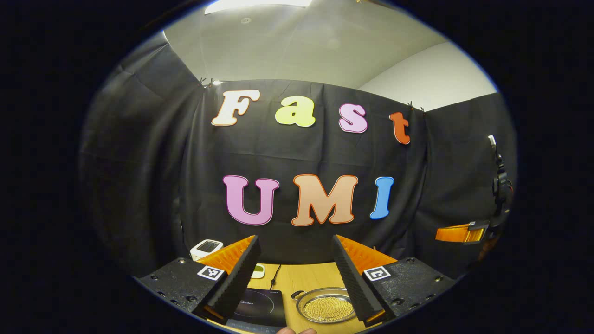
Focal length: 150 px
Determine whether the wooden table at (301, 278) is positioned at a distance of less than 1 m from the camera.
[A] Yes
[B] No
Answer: A
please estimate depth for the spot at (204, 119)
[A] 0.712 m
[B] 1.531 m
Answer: A
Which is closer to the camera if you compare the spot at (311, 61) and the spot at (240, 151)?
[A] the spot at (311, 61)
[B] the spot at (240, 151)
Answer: B
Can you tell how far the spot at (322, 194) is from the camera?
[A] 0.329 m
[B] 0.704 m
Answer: B
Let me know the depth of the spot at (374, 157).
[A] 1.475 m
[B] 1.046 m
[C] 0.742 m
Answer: C
